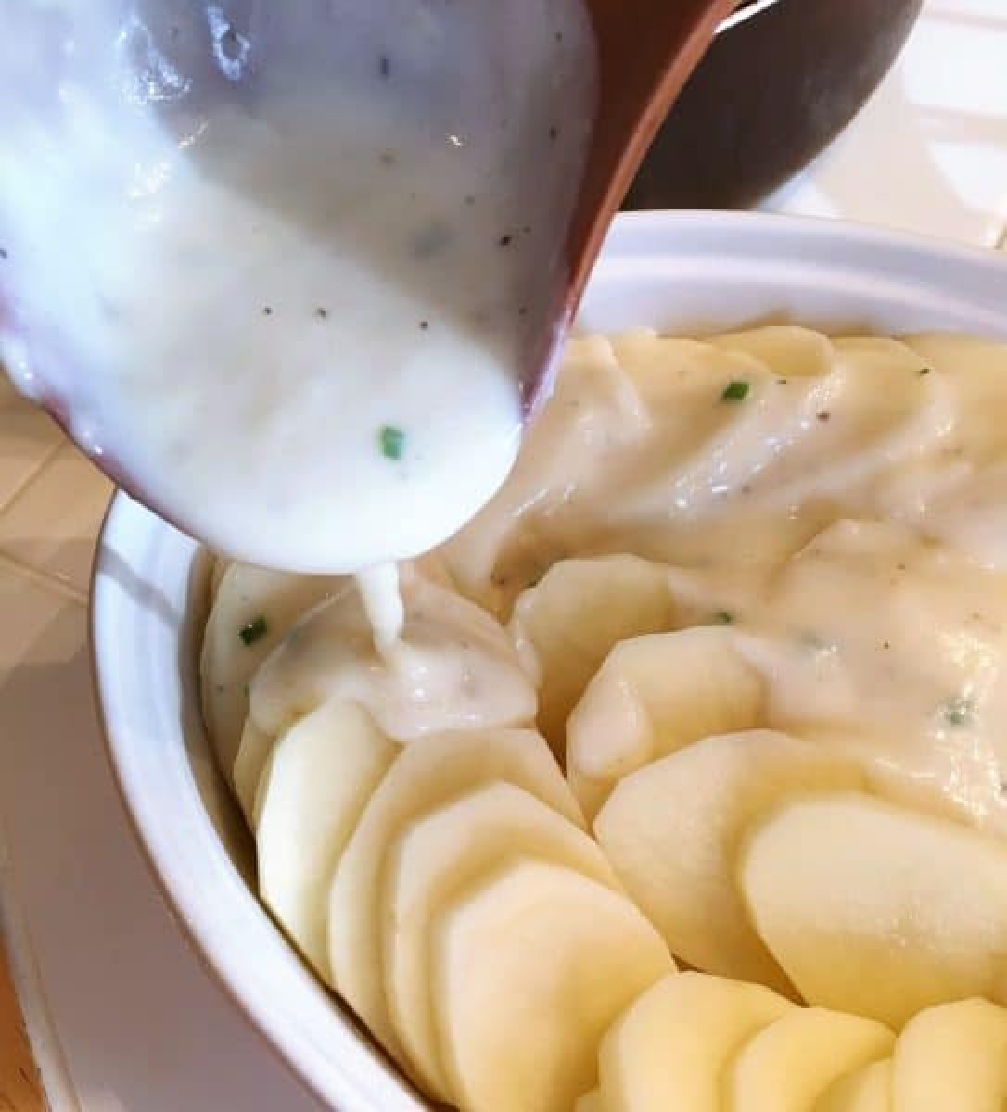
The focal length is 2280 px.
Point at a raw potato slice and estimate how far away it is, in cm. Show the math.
Pixel: (399, 808)
Edges: (332, 972), (499, 731)
Size in the image = sqrt((499 - 332)^2 + (972 - 731)^2) = 293 px
Physical size ≈ 5.8 cm
Depth = focal length * physical size / size in the image = 2280 * 5.8 / 293 = 45.1 cm
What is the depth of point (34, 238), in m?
0.402
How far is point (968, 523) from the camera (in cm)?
49.9
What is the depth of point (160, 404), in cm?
40.7
